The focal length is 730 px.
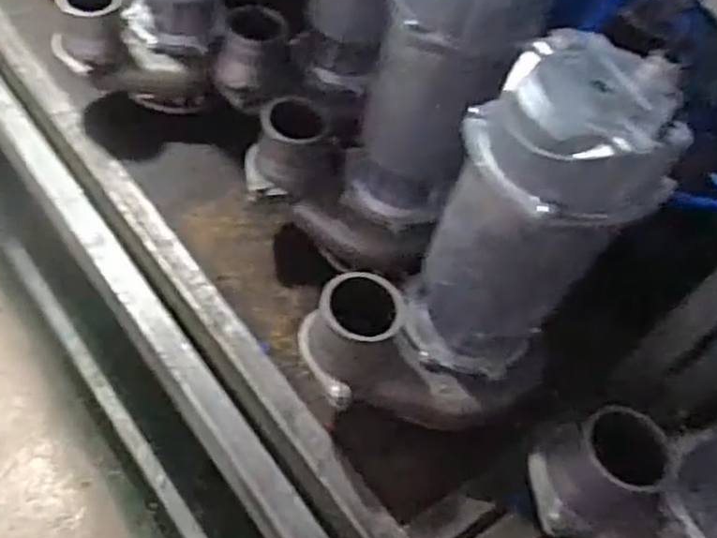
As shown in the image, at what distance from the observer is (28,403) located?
4.834 ft

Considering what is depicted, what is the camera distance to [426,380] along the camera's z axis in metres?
0.72

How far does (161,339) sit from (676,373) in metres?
0.53

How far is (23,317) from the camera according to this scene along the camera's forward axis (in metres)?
1.57

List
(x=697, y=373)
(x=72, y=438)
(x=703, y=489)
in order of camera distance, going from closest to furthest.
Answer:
(x=703, y=489) → (x=697, y=373) → (x=72, y=438)

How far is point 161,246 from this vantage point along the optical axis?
84.2cm

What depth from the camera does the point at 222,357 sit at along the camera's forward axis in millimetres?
801

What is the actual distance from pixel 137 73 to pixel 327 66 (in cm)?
24.1

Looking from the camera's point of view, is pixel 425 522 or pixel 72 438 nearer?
pixel 425 522

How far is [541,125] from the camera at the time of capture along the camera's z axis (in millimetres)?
521

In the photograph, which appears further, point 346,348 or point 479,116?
point 346,348

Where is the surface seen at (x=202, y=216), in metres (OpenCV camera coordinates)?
(-0.194, -0.064, 0.891)

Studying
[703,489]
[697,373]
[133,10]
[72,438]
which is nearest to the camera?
[703,489]

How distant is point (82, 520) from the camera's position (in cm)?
138.8

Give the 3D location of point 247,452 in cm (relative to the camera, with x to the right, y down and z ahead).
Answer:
(-11.2, 18.5, 72.2)

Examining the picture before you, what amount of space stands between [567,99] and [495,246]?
12.3 cm

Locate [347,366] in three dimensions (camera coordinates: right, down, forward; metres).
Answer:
(-0.013, 0.094, 0.700)

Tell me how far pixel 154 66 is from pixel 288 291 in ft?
1.09

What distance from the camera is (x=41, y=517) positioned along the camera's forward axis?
137.2 centimetres

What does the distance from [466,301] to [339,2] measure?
405 mm

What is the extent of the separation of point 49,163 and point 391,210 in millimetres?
437

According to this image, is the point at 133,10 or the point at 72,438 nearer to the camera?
the point at 133,10

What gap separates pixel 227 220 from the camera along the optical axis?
90.3cm
